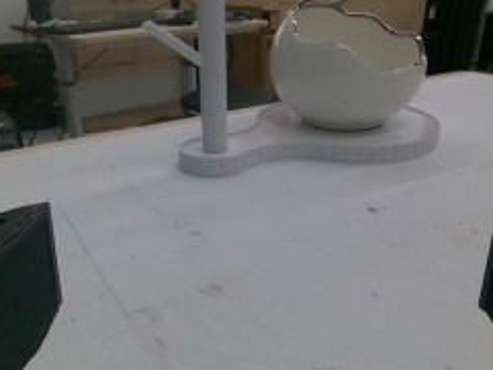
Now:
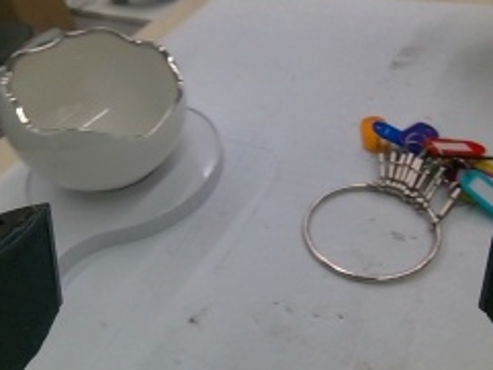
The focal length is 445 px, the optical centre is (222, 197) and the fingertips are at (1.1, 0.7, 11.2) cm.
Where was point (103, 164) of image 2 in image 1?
[339, 85]
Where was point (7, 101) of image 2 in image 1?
[287, 21]
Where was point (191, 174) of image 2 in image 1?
[403, 136]
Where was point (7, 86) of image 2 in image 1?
[293, 16]
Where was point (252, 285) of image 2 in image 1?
[440, 208]
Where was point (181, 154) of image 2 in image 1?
[398, 126]
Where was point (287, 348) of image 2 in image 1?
[463, 248]
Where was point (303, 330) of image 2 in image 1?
[486, 243]
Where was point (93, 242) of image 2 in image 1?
[300, 147]
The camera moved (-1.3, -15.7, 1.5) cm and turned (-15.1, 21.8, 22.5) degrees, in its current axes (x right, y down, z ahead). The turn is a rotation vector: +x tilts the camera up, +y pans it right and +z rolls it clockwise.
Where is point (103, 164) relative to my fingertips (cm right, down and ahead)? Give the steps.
Same point in image 1: (339, 85)
Lens distortion: small
With the camera's turn undone = (339, 85) rotated by (15.1, -21.8, -22.5) degrees = (91, -56)
Parallax in y = -56 - 164 = -220 px
Pixels from centre = -56 - 197 = -253 px
Depth = (focal length * move down - pixels from centre * move ahead) / parallax = (445 * (-15.7) - (-253) * 1.5) / (-220) = (-6986.5 - (-379.5)) / (-220) = -6607 / (-220) = 30.0 cm
Right of the camera = (x - centre x) * depth / focal length = (103 - 222) * 30.0 / 445 = -8.0 cm
Down from the camera = (y - centre y) * depth / focal length = (164 - 197) * 30.0 / 445 = -2.2 cm
Offset = (right, down, depth) - fingertips = (-8.0, -2.2, 30.0) - (1.1, 0.7, 11.2) = (-9.1, -2.9, 18.8) cm
Would the fingertips close on that exact spot? no
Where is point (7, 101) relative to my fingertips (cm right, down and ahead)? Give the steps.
Same point in image 1: (287, 21)
Lens distortion: small
With the camera's turn undone = (287, 21) rotated by (15.1, -21.8, -22.5) degrees = (-2, -125)
Parallax in y = -125 - 101 = -226 px
Pixels from centre = -125 - 197 = -322 px
Depth = (focal length * move down - pixels from centre * move ahead) / parallax = (445 * (-15.7) - (-322) * 1.5) / (-226) = (-6986.5 - (-483)) / (-226) = -6503.5 / (-226) = 28.8 cm
Right of the camera ~ -14.1 cm
Down from the camera ~ -6.3 cm
Offset = (right, down, depth) - fingertips = (-14.1, -6.3, 28.8) - (1.1, 0.7, 11.2) = (-15.2, -7.0, 17.6) cm
Would the fingertips close on that exact spot? no
